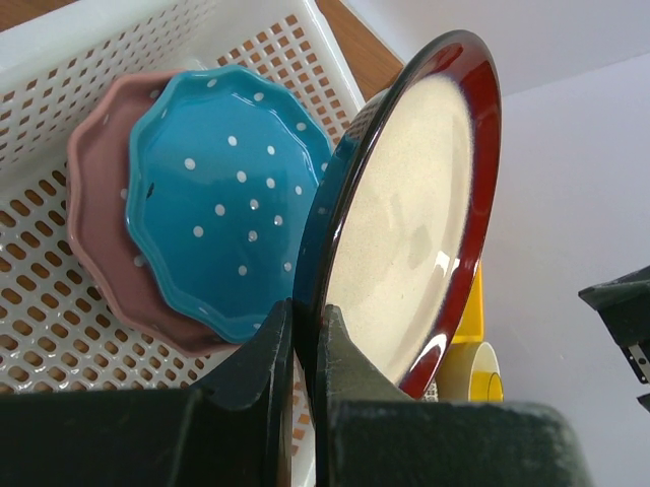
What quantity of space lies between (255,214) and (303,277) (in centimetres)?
18.6

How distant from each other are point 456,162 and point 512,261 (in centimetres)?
71.5

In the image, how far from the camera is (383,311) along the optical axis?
0.200 m

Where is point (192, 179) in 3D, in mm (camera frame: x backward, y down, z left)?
(-259, -44, 91)

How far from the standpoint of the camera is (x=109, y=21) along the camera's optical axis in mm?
168

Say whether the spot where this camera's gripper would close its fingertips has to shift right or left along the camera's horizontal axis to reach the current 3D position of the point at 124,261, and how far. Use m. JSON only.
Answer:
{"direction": "left", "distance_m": 0.111}

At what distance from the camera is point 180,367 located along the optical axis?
0.287 m

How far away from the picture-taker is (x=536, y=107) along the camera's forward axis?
856mm

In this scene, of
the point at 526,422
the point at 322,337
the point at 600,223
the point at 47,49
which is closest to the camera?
the point at 526,422

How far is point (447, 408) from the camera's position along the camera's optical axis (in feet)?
0.107

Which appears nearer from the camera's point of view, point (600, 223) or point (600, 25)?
point (600, 25)

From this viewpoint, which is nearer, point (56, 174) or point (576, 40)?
point (56, 174)

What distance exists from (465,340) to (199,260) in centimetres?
51.2

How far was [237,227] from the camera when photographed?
0.933 ft

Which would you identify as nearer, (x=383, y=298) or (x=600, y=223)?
(x=383, y=298)

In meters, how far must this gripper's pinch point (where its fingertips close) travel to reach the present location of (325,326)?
0.034

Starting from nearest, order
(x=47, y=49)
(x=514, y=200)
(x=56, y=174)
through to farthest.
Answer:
(x=47, y=49) → (x=56, y=174) → (x=514, y=200)

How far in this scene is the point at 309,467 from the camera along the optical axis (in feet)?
0.808

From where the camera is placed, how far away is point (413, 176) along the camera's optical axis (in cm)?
18.9

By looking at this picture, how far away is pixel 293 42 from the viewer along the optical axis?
12.05 inches

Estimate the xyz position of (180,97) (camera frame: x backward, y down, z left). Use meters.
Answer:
(-0.250, -0.095, 0.096)

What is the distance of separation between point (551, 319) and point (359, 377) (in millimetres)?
862

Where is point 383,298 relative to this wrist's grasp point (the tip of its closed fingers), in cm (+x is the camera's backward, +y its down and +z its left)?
(-4.8, 0.1, -3.4)

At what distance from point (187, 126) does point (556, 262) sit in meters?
0.792

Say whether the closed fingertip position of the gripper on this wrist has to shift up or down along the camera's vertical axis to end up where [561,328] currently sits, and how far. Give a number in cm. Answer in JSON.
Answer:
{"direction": "down", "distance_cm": 14.1}

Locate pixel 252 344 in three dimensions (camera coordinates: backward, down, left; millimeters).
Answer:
(-100, 25, 20)

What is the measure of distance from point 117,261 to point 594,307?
410mm
